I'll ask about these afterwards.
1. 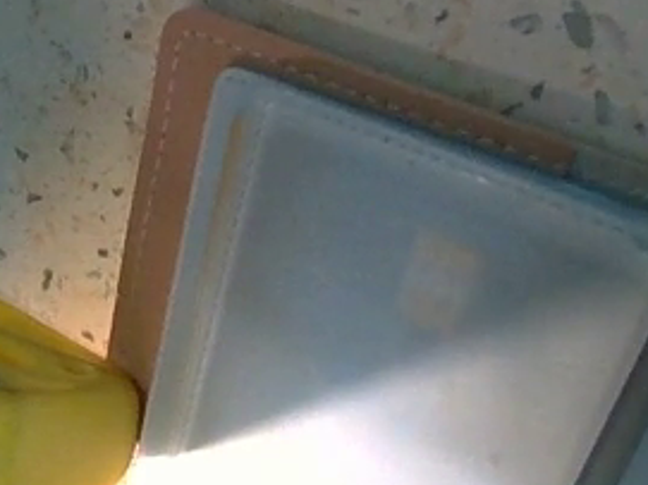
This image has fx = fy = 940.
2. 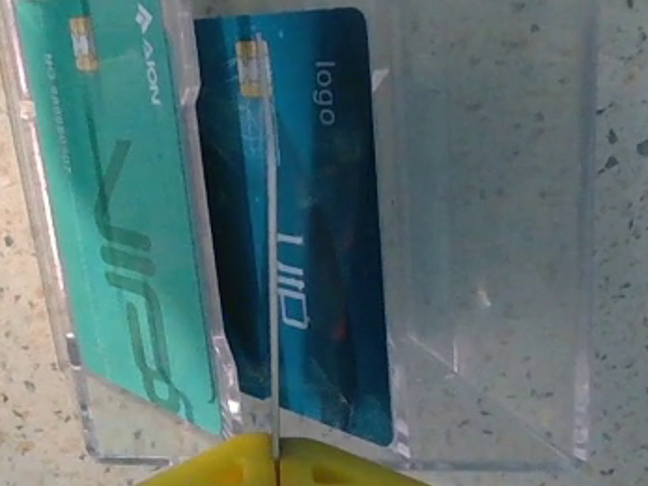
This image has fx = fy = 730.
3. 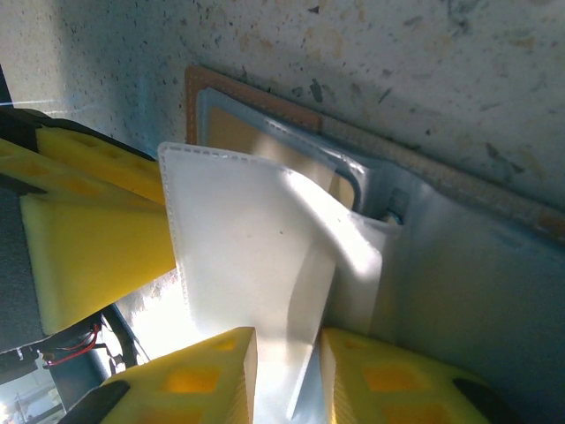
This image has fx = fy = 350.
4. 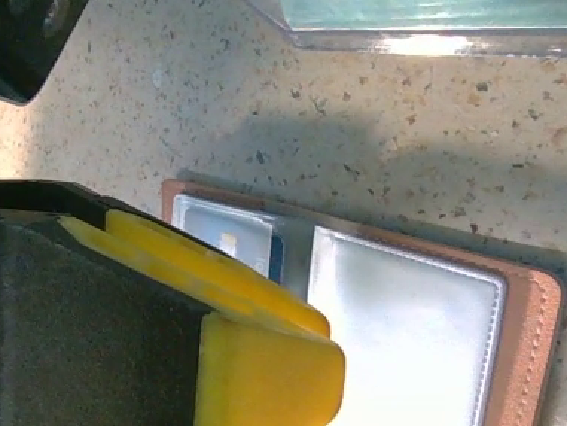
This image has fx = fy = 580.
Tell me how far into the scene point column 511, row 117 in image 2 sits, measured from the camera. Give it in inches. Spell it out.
seven inches
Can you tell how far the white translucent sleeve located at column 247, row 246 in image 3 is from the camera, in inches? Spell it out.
four inches
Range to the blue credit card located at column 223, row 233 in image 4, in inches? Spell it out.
eight inches
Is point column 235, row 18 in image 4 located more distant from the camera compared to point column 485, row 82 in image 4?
yes
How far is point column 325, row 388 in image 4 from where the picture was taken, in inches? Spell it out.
four inches
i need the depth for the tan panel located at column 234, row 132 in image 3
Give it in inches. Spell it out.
four inches
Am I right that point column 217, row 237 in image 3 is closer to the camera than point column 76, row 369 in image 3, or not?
yes
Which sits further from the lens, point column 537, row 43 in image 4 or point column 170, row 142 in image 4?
point column 170, row 142 in image 4
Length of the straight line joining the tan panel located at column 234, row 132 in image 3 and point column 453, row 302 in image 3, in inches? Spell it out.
three inches
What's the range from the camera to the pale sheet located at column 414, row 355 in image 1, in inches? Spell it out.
four inches
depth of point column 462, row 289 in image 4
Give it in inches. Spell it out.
six inches
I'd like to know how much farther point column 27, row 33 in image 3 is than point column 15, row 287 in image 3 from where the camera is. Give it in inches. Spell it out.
eight inches
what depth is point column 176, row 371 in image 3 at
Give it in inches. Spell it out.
three inches
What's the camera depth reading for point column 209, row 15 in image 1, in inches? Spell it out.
five inches
